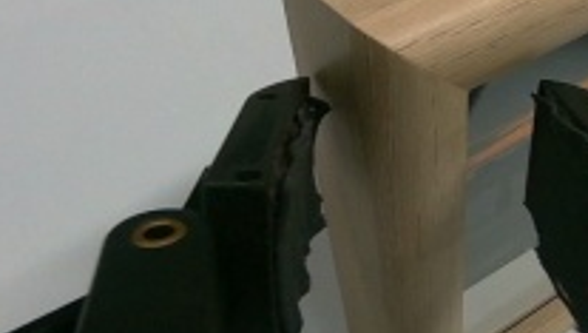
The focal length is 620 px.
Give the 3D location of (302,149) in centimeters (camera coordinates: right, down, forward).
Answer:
(0.1, -0.2, 8.5)

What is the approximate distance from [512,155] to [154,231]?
0.063 meters

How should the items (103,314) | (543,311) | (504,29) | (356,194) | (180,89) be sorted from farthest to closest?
(180,89) > (543,311) > (356,194) > (504,29) > (103,314)

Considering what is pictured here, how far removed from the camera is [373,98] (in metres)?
0.083

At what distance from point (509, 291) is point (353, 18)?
8.7 cm

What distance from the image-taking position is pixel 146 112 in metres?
0.218

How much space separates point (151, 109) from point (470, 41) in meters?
0.158

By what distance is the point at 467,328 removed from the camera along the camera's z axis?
13.4 cm

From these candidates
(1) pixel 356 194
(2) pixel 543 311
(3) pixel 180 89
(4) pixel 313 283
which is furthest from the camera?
(3) pixel 180 89

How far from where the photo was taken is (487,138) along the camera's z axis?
0.097 m

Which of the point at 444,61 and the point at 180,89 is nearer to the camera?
the point at 444,61

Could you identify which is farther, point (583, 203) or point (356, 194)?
point (356, 194)

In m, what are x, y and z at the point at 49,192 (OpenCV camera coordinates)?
(-0.075, 0.007, 0.202)

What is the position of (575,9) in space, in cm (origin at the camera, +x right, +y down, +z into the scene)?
(4.0, -2.2, 8.2)

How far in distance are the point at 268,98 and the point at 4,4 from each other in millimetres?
193

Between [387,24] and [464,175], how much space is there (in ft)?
0.095

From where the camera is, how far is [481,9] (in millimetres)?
79

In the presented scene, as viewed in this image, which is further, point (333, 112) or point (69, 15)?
point (69, 15)

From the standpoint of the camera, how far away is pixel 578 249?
7.6 cm

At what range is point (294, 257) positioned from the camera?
83mm

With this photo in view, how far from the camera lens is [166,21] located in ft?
0.789

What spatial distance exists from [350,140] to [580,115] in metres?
0.034

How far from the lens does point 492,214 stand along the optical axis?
0.113 m
